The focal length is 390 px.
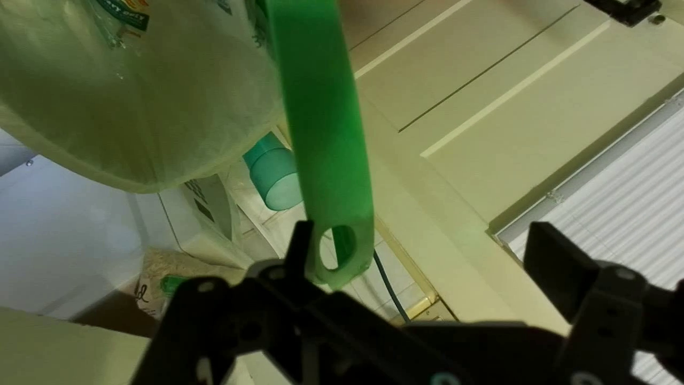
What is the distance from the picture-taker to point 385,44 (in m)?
1.215

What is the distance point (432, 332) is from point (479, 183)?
35.18 inches

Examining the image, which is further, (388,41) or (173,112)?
(388,41)

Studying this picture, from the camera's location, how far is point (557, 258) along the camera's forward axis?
5.34 inches

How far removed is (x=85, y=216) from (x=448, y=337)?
45.4 centimetres

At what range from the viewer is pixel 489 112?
1.016m

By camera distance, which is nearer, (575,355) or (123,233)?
(575,355)

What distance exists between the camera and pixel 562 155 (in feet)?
3.003

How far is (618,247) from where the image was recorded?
0.773 meters

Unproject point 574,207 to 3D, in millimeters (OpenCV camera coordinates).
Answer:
(483, 29, 826)

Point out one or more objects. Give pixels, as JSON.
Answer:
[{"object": "bright-green plastic lid", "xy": [328, 133]}]

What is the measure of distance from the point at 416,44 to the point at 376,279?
0.765m

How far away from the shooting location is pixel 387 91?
1.128 m

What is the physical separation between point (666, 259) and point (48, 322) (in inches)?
36.86

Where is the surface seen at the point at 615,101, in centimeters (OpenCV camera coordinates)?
(64.7, -21.9, 93.7)

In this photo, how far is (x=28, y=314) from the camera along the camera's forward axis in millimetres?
221

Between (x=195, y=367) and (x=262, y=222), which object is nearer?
(x=195, y=367)

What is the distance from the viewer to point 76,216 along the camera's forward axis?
1.409 ft
